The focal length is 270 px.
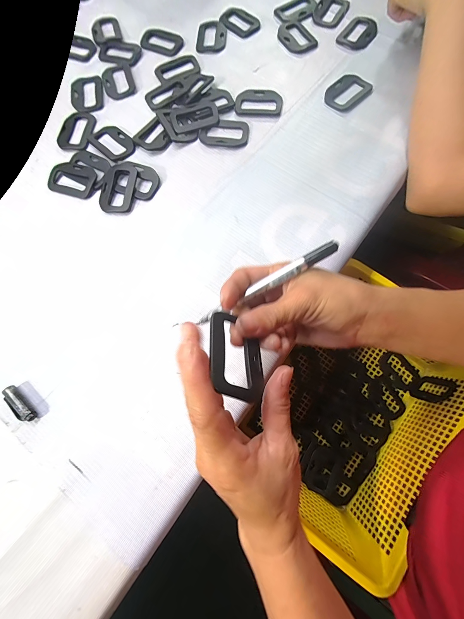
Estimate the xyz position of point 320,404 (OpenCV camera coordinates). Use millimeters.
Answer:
(135, 145, 406)

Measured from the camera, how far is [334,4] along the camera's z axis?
0.393 m

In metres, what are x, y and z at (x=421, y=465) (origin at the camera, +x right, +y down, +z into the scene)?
(0.227, 0.187, 0.319)

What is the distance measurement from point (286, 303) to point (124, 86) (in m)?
0.400

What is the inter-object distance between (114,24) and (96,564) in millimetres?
668

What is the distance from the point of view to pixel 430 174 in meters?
0.285

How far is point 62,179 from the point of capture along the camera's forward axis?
32.9cm

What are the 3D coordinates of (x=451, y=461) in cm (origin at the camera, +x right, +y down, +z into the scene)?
(20.2, 14.0, 24.6)

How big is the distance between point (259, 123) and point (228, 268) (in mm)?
204

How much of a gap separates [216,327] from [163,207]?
20.6 centimetres

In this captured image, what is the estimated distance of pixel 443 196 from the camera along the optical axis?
29.5 cm

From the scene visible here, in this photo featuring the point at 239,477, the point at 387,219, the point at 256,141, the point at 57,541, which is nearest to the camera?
the point at 239,477

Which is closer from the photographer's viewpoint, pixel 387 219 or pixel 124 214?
pixel 124 214

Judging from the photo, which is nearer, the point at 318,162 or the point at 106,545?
the point at 106,545

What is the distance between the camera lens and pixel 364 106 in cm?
34.0

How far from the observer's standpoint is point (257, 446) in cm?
17.1

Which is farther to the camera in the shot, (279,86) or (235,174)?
(279,86)

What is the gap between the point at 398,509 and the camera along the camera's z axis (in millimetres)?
312

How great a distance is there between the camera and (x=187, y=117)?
13.61 inches

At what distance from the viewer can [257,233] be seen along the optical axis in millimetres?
300

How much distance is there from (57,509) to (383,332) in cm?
31.1

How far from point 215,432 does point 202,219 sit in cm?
23.8

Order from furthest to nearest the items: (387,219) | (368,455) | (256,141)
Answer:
(387,219), (368,455), (256,141)
